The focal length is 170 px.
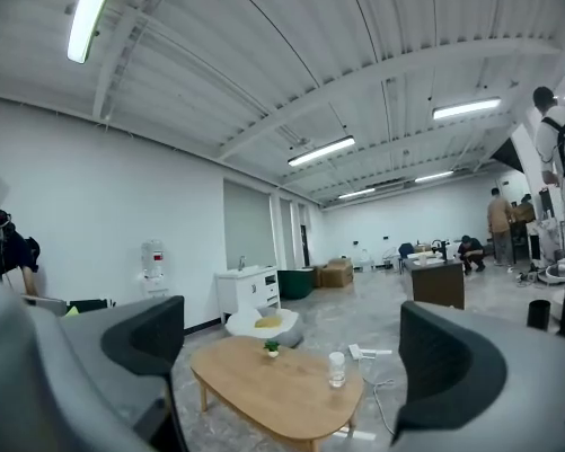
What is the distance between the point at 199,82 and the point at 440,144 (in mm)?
4738

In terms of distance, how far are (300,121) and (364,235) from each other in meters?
3.817

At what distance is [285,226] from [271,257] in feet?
3.417

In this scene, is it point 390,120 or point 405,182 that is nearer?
point 390,120

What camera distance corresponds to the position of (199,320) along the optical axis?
218.9cm

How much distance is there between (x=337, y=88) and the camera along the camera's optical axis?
152.9 centimetres

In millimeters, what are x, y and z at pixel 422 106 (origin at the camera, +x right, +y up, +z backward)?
(2152, 1845, -1804)

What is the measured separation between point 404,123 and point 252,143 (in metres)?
2.714

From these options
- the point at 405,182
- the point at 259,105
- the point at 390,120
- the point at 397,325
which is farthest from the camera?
the point at 405,182

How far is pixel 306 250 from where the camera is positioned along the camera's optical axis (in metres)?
5.020

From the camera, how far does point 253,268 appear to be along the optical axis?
309.3 cm

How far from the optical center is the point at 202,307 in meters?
2.286

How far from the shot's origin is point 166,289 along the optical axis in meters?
1.699

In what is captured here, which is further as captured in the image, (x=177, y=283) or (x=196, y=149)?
(x=196, y=149)

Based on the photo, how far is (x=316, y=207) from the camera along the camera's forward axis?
5.398 meters

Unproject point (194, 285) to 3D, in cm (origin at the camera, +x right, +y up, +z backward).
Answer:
(-127.9, -87.2, -227.5)

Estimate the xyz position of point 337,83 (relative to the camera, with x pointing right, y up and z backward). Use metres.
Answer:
(0.615, 1.617, -1.524)

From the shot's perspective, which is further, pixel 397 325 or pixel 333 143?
pixel 333 143

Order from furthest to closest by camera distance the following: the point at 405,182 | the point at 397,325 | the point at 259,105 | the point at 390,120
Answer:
the point at 405,182 → the point at 390,120 → the point at 259,105 → the point at 397,325

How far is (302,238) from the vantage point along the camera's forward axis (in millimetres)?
5052

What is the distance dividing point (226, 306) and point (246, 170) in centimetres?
249.2

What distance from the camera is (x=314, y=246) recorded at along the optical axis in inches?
199.40

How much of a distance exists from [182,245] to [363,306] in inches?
117.29
